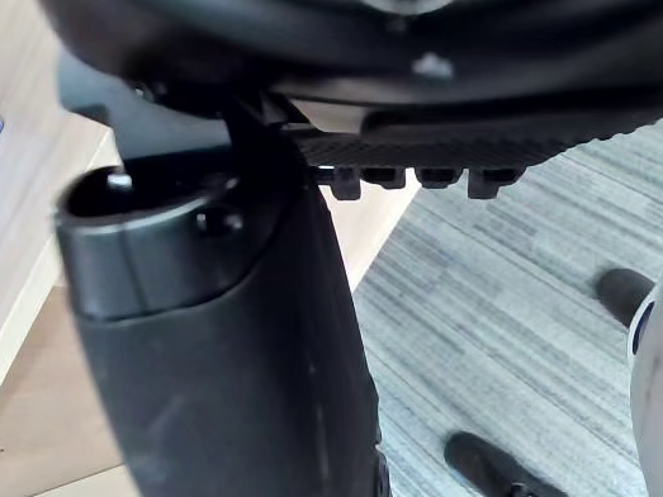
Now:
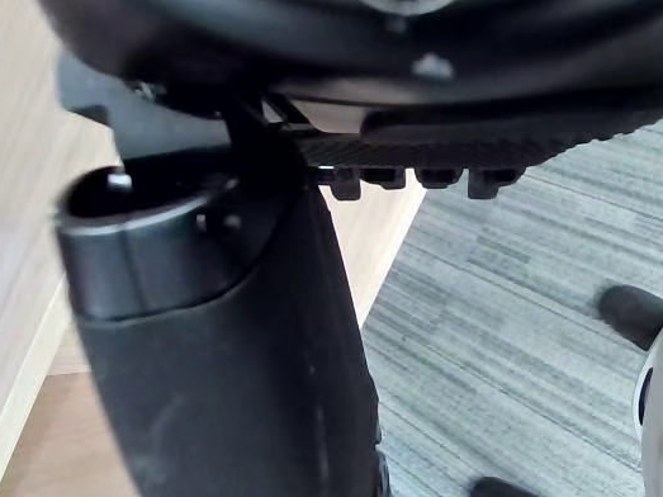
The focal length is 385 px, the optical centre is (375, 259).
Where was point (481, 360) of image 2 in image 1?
[473, 324]
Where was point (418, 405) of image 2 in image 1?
[407, 359]
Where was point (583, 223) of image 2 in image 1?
[595, 203]
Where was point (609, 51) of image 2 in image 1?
on the gripper
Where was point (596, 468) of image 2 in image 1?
[568, 436]
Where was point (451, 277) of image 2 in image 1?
[456, 241]
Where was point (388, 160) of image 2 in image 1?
on the gripper
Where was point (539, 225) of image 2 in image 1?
[551, 199]
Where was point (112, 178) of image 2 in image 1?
on the gripper
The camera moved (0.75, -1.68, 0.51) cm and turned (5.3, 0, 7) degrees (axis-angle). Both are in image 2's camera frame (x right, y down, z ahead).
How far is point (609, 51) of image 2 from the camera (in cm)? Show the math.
Same point in image 1: it moves with the camera, so can't triangulate
Depth ≈ 4.7 cm
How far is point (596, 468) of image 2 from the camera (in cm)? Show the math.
Same point in image 1: (568, 436)
Lens distortion: small
Without the rotation = (568, 436) rotated by (-5.3, 0, -7) degrees = (600, 454)
Parallax in y = 454 - 468 = -14 px
Pixels from centre = 454 - 259 = 195 px
Depth = (focal length × move down - pixels from centre × move ahead) / parallax = (385 × (-1.68) - 195 × 0.51) / (-14) = (-646.8 - 99.45) / (-14) = -746.25 / (-14) = 53.3 cm
